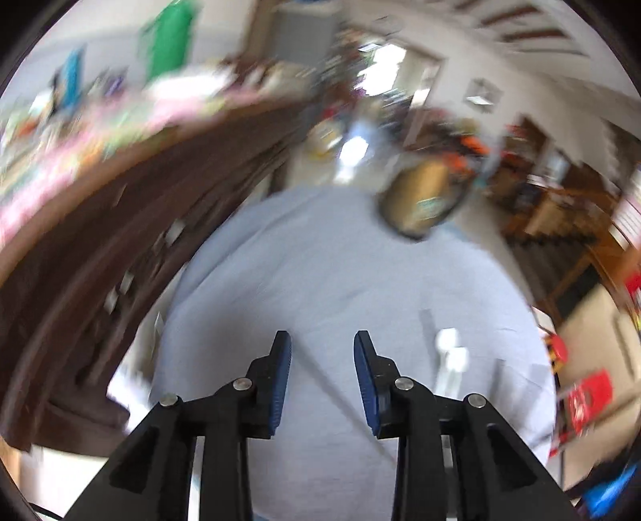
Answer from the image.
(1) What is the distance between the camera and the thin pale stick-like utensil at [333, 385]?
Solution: 28.0 centimeters
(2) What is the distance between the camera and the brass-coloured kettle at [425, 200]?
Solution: 48.6 centimeters
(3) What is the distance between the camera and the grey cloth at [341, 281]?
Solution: 40.5 centimeters
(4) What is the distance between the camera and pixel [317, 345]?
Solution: 31.3 centimeters
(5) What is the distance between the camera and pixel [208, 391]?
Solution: 23.1 centimeters
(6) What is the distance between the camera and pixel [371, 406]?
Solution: 7.7 centimeters
